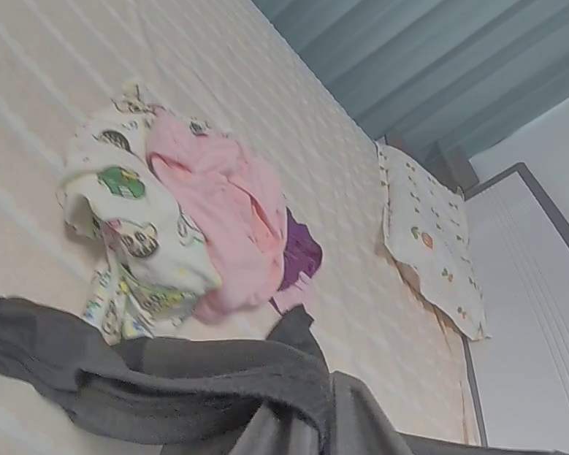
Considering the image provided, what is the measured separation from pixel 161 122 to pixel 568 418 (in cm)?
96.9

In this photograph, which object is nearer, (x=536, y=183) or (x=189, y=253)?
(x=189, y=253)

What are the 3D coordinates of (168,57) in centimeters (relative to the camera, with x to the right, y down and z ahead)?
(-21.2, -29.8, 62.2)

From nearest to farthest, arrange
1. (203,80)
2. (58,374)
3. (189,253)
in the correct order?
(58,374), (189,253), (203,80)

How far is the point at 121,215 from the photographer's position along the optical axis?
305 millimetres

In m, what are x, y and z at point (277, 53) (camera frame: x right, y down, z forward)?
(-0.029, -0.538, 1.104)

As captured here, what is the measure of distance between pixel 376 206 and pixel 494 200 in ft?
2.018

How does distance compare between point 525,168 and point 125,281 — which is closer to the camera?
point 125,281

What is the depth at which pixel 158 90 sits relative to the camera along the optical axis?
557 mm

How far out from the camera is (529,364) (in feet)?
2.709

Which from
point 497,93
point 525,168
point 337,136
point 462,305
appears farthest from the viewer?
point 497,93

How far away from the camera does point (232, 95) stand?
736 millimetres

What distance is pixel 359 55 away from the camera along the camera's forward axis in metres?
1.538

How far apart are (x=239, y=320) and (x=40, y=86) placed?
1.217ft

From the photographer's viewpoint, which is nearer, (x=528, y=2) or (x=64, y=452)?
(x=64, y=452)

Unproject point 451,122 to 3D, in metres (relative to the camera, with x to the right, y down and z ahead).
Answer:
(0.791, -0.490, 1.642)

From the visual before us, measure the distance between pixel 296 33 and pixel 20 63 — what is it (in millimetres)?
1381

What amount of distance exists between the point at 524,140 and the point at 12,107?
1.796 meters

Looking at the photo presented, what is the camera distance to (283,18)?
150.2cm

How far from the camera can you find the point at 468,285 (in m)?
1.004

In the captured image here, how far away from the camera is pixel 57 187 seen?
360mm

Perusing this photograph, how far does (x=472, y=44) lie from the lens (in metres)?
1.403

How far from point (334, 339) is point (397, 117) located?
53.79 inches
